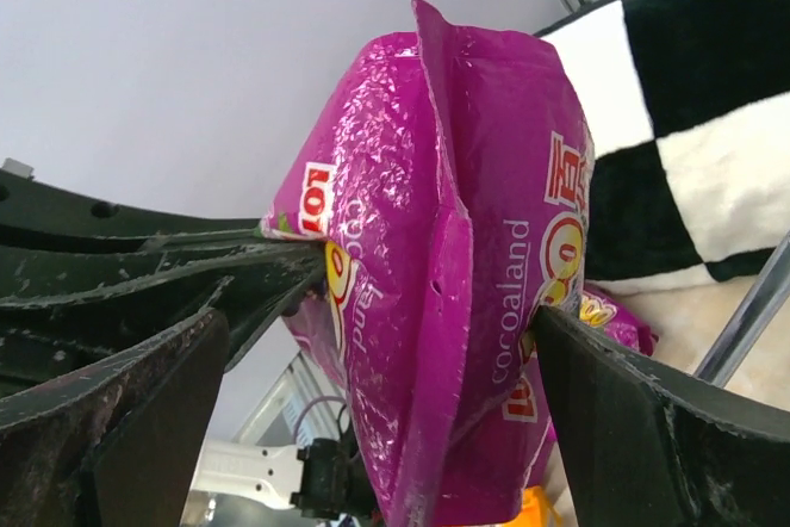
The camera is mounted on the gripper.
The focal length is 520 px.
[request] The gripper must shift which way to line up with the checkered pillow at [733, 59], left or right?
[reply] right
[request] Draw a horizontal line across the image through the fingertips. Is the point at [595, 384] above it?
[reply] no
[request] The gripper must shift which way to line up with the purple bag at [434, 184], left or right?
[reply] right
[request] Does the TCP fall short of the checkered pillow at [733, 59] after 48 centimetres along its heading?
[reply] no
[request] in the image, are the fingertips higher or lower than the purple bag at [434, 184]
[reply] lower
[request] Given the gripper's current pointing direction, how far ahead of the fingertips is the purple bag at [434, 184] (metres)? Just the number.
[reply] 0.012
